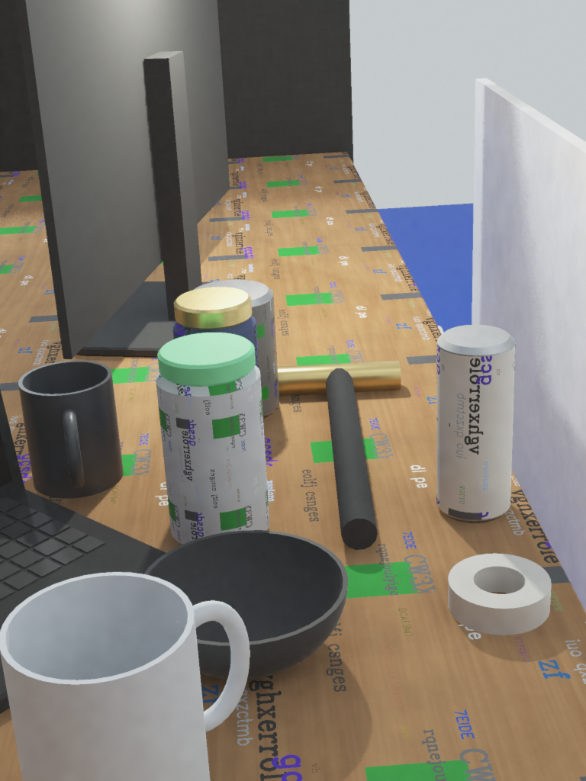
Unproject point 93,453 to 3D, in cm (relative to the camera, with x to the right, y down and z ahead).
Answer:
(-15.2, 4.8, 87.6)

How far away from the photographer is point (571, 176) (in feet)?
4.876

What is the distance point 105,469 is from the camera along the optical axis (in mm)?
888

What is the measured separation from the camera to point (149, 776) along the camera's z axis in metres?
0.521

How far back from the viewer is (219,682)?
66.5cm

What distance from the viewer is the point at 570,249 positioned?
1.515 metres

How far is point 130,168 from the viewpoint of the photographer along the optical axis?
3.576ft

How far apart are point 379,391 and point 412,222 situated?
4.118 m

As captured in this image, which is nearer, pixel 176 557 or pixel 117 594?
pixel 117 594

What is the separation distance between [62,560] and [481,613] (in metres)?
0.281

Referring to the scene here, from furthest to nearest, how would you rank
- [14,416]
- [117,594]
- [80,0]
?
[14,416], [80,0], [117,594]

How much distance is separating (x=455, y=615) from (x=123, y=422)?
1.330 ft

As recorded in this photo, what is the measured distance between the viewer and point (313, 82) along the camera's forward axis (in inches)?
78.80

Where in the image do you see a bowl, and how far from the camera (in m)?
(262,593), 0.728 m

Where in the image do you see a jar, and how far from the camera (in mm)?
(212,435), 757 mm

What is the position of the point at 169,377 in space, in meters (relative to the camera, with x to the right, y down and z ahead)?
(-0.081, -0.009, 0.754)

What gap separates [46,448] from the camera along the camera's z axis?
0.870m

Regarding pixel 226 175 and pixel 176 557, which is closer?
pixel 176 557

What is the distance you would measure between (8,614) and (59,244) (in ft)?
1.068
